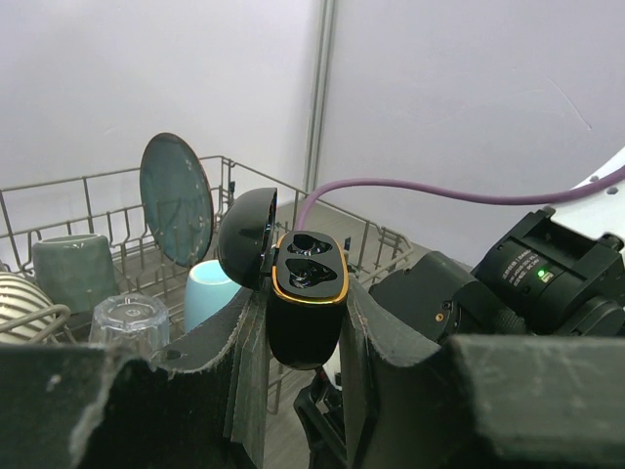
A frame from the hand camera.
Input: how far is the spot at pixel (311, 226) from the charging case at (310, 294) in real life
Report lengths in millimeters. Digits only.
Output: 788
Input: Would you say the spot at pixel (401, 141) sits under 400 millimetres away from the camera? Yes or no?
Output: no
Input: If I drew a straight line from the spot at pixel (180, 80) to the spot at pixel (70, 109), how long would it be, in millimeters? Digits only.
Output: 196
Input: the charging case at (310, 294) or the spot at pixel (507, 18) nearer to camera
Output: charging case at (310, 294)
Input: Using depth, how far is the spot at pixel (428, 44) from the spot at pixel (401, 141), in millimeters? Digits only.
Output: 200
